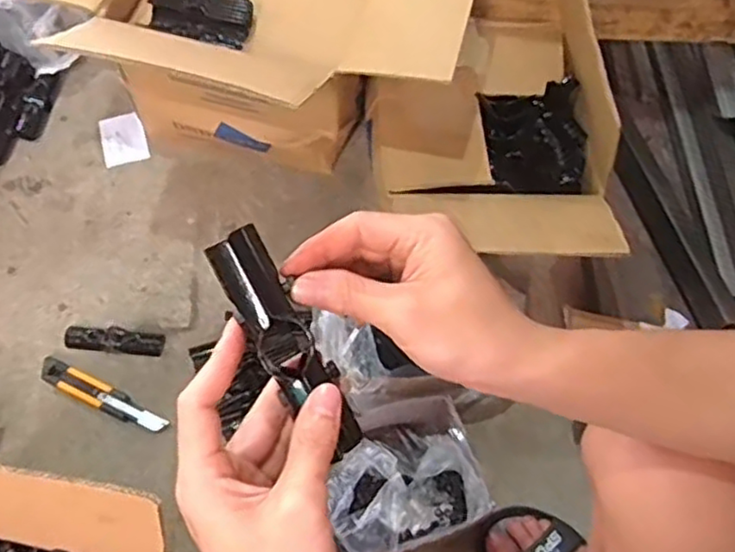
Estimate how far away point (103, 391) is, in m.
0.88
